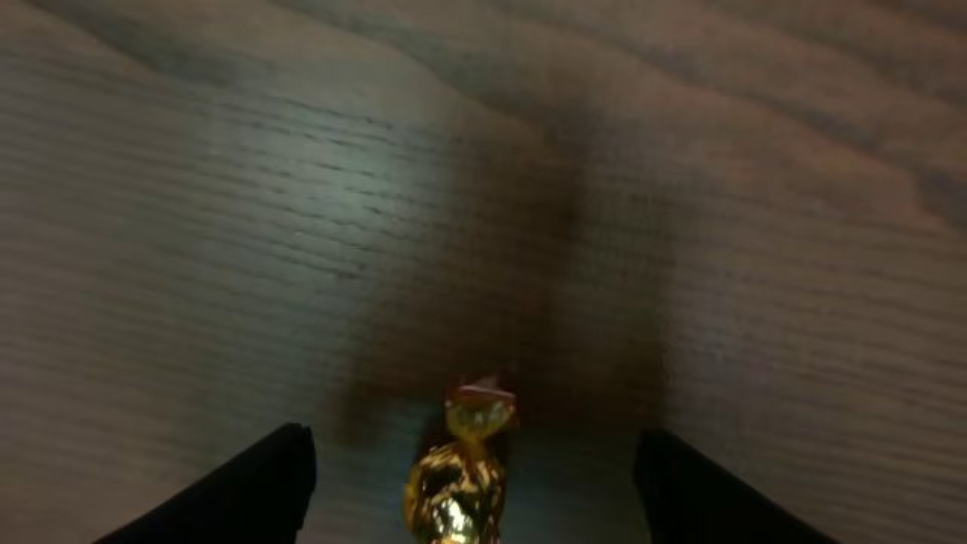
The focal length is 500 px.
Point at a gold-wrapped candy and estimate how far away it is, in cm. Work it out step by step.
Position in the image: (460, 469)
Opposite edges: (422, 456), (505, 466)
Apparent size = √((505 - 422)² + (466 - 456)²) = 84 px
True size ≈ 1.7 cm
Distance from the camera = focal length × true size / apparent size = 500 × 1.7 / 84 = 10.1 cm
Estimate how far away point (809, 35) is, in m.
0.097
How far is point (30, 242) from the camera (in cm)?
10.5
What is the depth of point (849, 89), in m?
0.099
